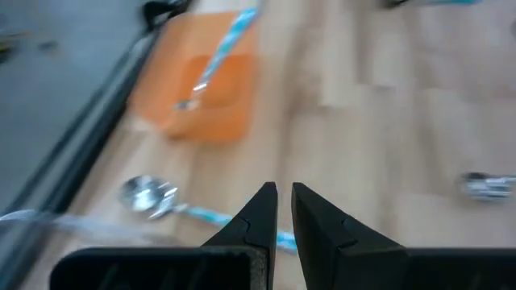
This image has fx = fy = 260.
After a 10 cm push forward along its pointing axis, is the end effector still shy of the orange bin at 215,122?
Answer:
Yes
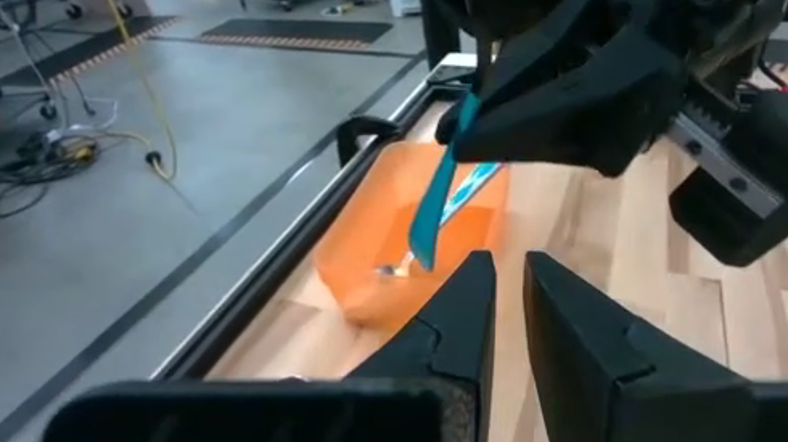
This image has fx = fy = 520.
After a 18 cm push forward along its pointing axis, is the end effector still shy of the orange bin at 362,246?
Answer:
Yes
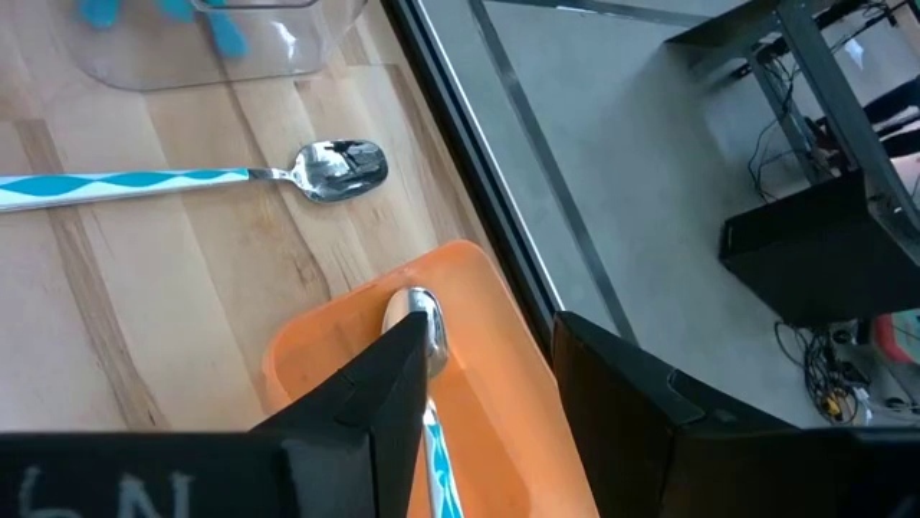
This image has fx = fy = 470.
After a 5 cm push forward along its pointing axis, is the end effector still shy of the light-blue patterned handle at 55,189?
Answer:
Yes
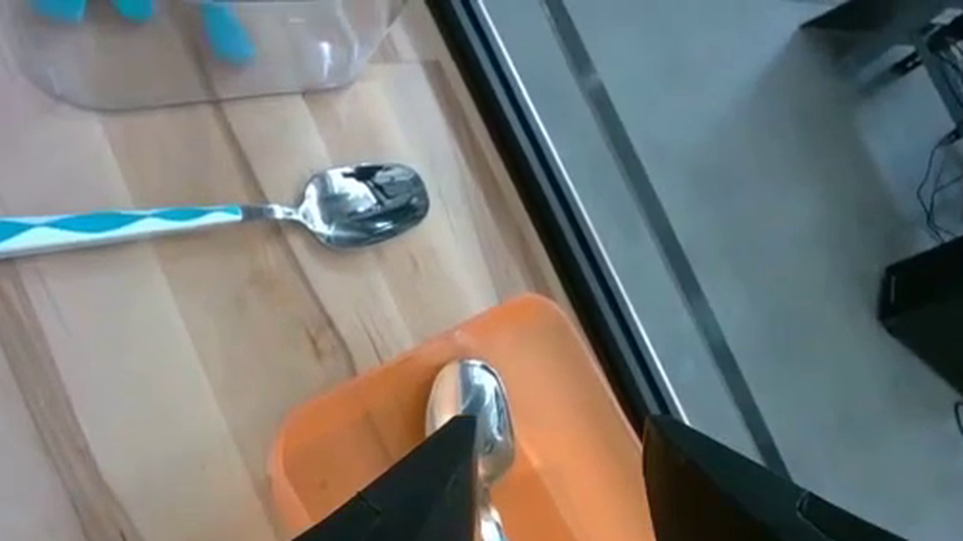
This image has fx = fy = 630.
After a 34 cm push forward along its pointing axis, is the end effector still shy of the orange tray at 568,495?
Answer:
No
